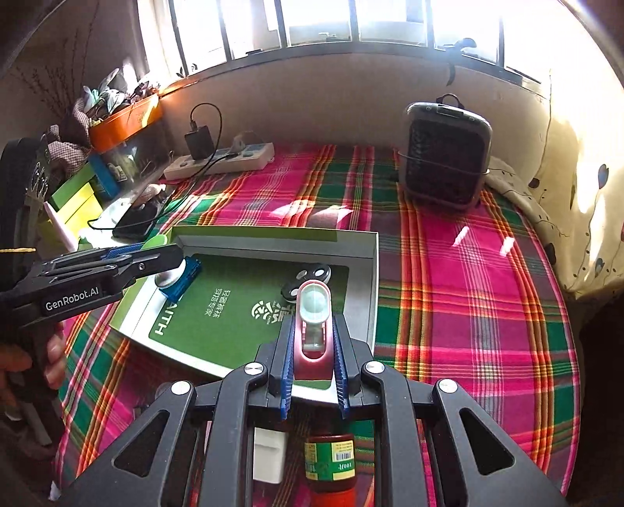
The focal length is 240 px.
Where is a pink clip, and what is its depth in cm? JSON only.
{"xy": [312, 314], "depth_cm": 11.0}
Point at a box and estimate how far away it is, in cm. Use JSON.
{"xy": [261, 257], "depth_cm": 25.7}
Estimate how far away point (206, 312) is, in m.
0.214
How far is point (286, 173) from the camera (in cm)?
38.3
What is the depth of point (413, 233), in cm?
25.6
